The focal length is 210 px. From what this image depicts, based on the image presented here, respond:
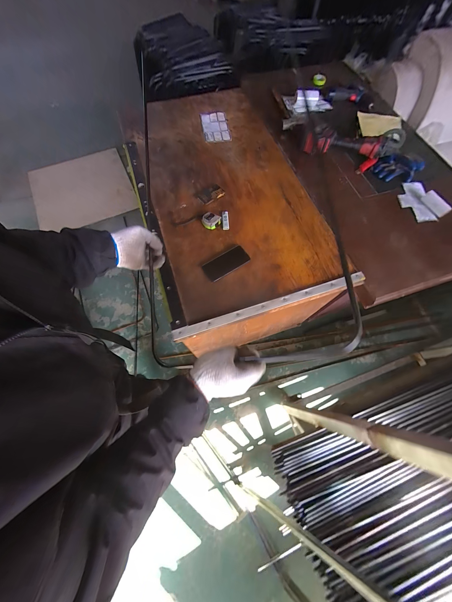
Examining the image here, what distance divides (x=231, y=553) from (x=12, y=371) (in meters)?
1.432

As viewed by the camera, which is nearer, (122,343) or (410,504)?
(122,343)

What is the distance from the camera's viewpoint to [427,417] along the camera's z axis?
2.453 ft

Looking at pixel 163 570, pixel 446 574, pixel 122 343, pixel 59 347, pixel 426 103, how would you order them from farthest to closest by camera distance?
pixel 426 103, pixel 163 570, pixel 446 574, pixel 122 343, pixel 59 347

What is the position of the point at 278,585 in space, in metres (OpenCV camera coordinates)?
(0.238, 1.306, 0.964)

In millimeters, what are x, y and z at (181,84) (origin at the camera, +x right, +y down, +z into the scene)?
(-255, -1223, 1218)

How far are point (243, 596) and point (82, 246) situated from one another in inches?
62.93

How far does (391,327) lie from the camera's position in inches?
59.06

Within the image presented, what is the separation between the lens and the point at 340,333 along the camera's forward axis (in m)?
1.447

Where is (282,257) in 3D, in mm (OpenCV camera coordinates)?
(192, -151, 738)

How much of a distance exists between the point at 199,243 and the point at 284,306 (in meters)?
0.367

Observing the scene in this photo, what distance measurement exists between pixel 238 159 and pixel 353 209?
1.749 ft

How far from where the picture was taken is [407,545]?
60.0 centimetres

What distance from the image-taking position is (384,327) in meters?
1.496

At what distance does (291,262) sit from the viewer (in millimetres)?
724

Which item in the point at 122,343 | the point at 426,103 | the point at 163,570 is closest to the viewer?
the point at 122,343

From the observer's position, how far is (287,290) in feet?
2.289

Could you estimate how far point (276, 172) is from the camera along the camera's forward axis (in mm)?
926

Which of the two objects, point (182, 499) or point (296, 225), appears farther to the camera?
point (182, 499)

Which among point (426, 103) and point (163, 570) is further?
point (426, 103)

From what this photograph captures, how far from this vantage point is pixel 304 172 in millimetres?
931

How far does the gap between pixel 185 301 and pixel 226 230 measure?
0.309 meters

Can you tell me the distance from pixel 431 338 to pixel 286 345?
1.011 metres
